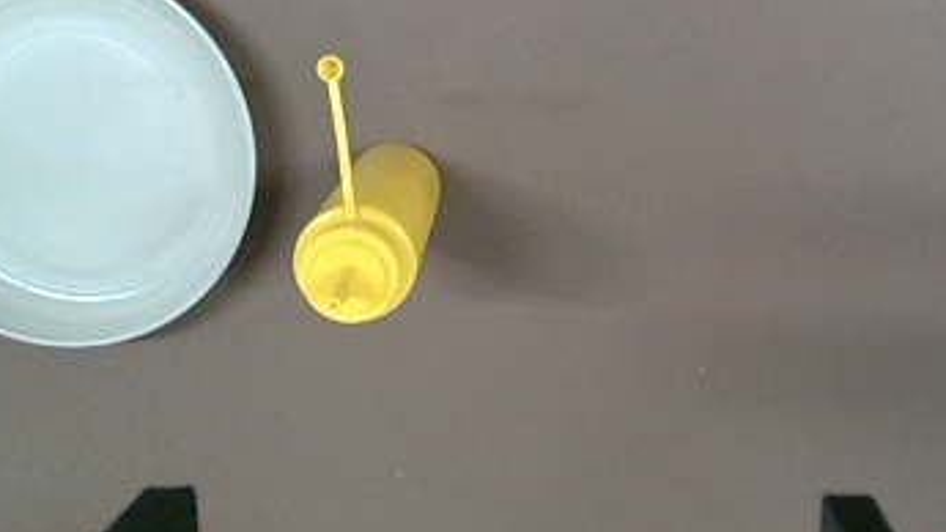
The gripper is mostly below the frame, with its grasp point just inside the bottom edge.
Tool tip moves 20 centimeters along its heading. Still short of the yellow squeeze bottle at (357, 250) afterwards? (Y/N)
Y
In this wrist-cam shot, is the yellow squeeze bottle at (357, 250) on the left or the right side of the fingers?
left
